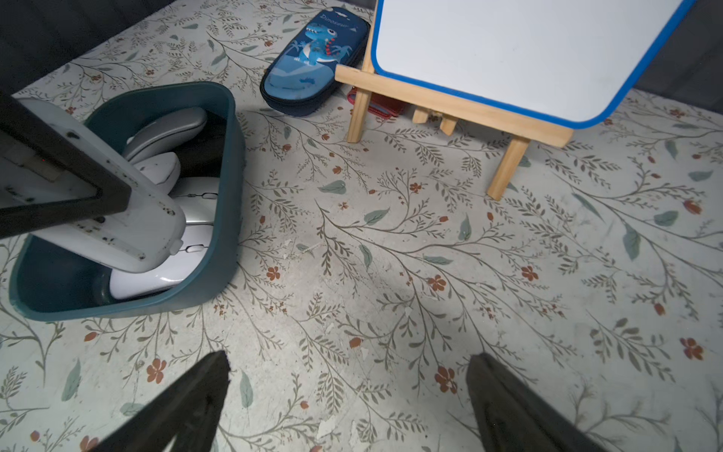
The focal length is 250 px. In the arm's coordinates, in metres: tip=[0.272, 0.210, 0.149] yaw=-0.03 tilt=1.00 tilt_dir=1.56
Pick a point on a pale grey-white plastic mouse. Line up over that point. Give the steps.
Pale grey-white plastic mouse: pixel (129, 219)
Going straight down, the gripper lands at: (357, 376)
Error right in the image ≈ -0.141 m
Error up in the image ≈ 0.077 m
Image right, in the arm's axes = (cos(yaw), sin(yaw)) = (cos(-0.03), sin(-0.03)) = (1.000, -0.030)
Image up, in the arm's axes = (-sin(yaw), cos(yaw)) = (0.030, 1.000)
Move = error right × image right + error up × image up = -0.141 × (1.000, -0.030) + 0.077 × (0.030, 1.000) = (-0.139, 0.081) m
Target = tip + move = (0.272, 0.210) + (-0.139, 0.081) = (0.133, 0.291) m
Length of the move = √((-0.139)² + 0.081²) = 0.161 m
Already lined up (within 0.02 m)? 0.161 ≥ 0.02, so no
